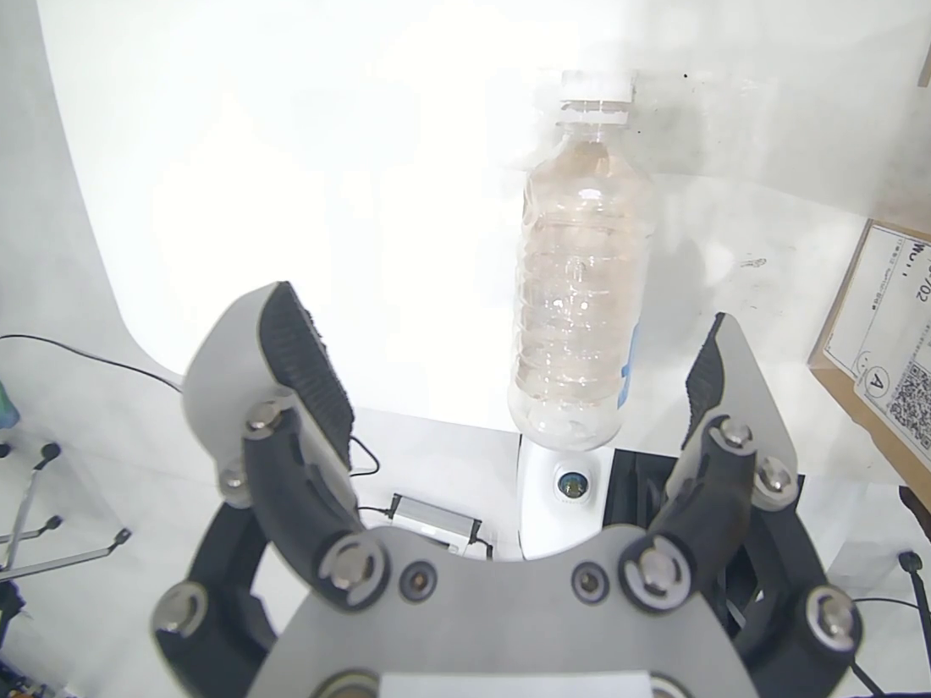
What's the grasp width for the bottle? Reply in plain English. Around 0.061 meters, I'd say.
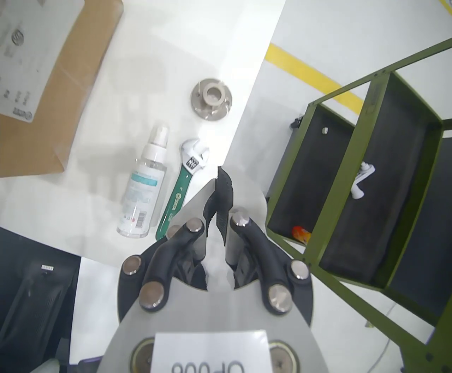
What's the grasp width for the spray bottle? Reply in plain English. Around 0.037 meters, I'd say.
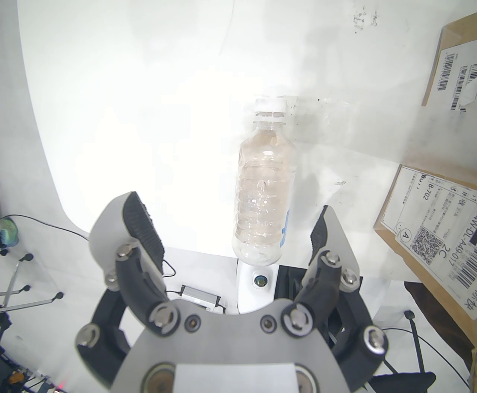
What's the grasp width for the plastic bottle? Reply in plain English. Around 0.061 meters, I'd say.
